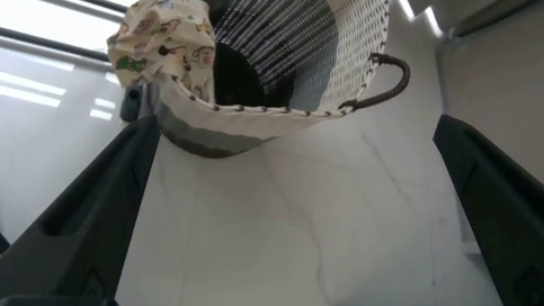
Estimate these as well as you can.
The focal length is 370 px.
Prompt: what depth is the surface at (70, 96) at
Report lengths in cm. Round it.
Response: Its depth is about 84 centimetres.

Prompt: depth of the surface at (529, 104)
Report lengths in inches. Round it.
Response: It's roughly 52 inches from the lens.

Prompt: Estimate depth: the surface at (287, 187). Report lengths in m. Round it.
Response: It's 1.08 metres away.

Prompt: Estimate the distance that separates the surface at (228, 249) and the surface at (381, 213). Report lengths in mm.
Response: Around 559 millimetres, point to point.

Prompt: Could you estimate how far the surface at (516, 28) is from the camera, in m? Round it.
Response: It's roughly 1.41 metres from the lens.

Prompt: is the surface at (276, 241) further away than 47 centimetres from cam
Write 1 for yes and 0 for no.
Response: 1

